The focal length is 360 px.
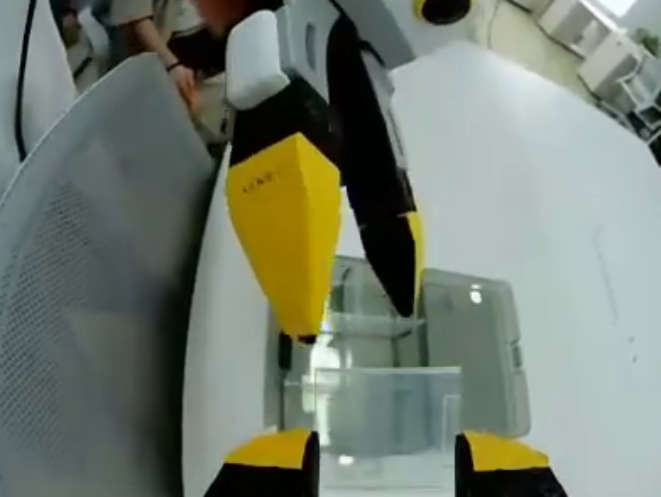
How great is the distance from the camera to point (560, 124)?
2.048ft

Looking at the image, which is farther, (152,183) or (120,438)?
(152,183)

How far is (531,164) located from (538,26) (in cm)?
465.9

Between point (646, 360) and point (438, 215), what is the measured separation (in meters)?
0.43

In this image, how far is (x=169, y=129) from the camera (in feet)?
0.94

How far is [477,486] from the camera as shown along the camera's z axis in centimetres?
6.3

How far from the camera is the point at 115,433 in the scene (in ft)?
0.65

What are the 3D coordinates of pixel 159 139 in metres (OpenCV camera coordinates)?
(-0.151, -0.095, 0.277)

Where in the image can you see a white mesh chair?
[68,352]

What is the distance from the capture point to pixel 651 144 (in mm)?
2216

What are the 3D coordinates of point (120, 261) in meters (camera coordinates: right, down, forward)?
(-0.167, 0.007, 0.249)

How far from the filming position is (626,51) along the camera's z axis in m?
2.20

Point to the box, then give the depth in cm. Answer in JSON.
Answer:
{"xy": [475, 342], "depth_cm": 30.9}

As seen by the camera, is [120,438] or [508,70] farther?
[508,70]

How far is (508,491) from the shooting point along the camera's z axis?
0.190ft

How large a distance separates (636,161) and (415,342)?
0.94 m

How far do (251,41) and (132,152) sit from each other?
8.87 inches

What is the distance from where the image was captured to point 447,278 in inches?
12.70

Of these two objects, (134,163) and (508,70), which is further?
(508,70)
